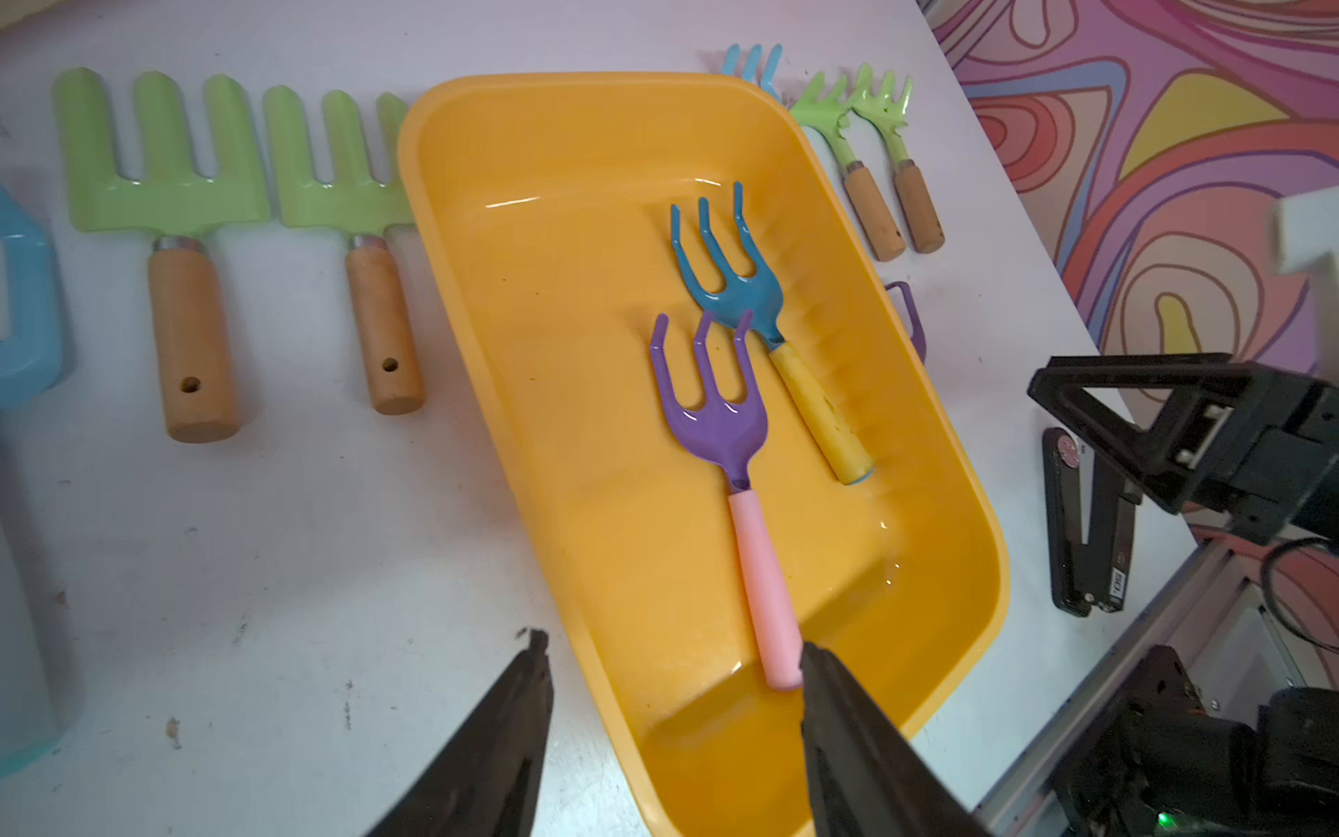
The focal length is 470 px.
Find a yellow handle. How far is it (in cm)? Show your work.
Location: (844, 451)
Opposite edges: (776, 349), (861, 479)
Size in pixels = sqrt((861 - 776)**2 + (479 - 349)**2) = 155 px
Actual size ~ 10.0 cm
Depth = focal length * actual size / size in pixels = 470 * 10.0 / 155 = 30.3 cm
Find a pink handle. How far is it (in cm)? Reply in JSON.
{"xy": [764, 582], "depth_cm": 26.9}
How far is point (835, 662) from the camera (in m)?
0.087
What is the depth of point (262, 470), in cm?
20.8
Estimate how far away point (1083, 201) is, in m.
0.561
